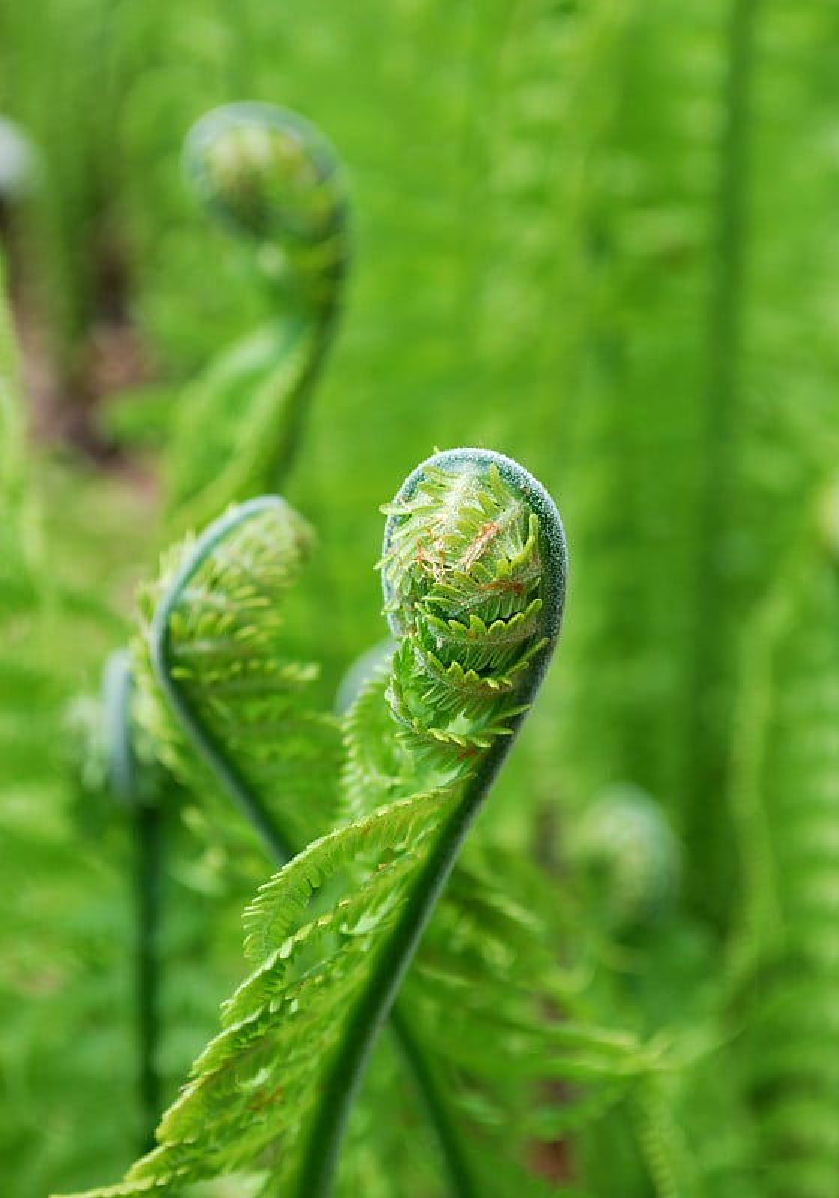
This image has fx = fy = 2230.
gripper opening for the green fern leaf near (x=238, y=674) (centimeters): 3.1
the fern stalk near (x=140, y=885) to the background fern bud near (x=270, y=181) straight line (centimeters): 16.0
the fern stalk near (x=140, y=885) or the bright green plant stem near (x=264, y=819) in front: bright green plant stem
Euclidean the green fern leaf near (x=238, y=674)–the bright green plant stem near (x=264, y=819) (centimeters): 3.0
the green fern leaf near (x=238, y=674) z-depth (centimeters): 38.0
